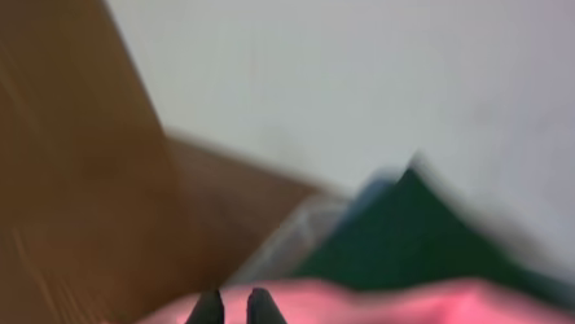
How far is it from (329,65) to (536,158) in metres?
0.202

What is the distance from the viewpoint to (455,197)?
43.3cm

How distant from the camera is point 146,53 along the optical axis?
2.348 feet

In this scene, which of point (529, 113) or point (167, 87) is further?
point (167, 87)

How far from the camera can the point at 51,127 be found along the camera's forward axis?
2.289 ft

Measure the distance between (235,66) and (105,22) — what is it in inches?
13.19

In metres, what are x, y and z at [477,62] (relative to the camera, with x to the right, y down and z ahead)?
(0.144, -0.076, 0.344)

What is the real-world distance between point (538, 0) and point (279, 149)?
1.175ft

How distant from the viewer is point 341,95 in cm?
45.7

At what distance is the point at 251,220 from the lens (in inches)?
21.86

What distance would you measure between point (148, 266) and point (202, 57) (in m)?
0.301

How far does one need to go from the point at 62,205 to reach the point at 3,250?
0.120 meters

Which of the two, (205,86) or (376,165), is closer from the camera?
(376,165)

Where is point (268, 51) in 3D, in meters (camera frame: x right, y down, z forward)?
(-0.023, -0.130, 0.497)

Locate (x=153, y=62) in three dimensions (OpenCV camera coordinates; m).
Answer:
(-0.235, -0.174, 0.714)

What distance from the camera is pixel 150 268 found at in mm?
521

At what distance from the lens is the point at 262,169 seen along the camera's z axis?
2.148ft

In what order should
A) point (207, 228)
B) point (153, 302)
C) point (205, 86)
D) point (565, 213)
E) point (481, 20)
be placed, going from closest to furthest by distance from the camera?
point (481, 20) → point (565, 213) → point (153, 302) → point (207, 228) → point (205, 86)

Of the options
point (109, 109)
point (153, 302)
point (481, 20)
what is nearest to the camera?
point (481, 20)

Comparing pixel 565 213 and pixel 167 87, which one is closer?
pixel 565 213

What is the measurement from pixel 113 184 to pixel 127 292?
0.286 meters

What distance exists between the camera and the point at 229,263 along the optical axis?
0.499 metres

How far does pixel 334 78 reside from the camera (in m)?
0.452
